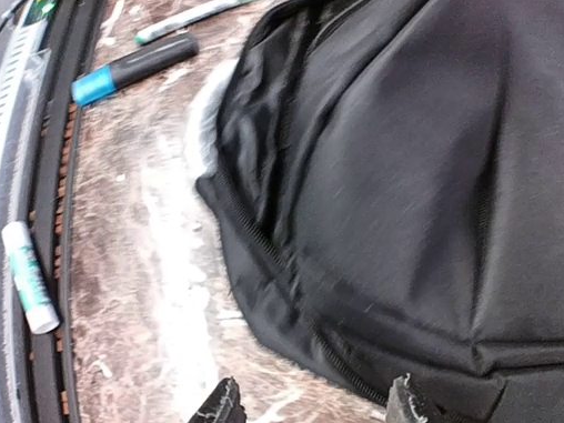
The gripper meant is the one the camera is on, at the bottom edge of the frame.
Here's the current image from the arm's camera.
the blue cap alignment move from the tool axis ... 173mm left, then 66mm up
the glue stick left/right from fingers ... 200mm left
gripper tip distance to the bag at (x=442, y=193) ... 110mm
the glue stick along-axis offset from the gripper tips ... 108mm
end effector advance needed to reach the blue cap ... 210mm
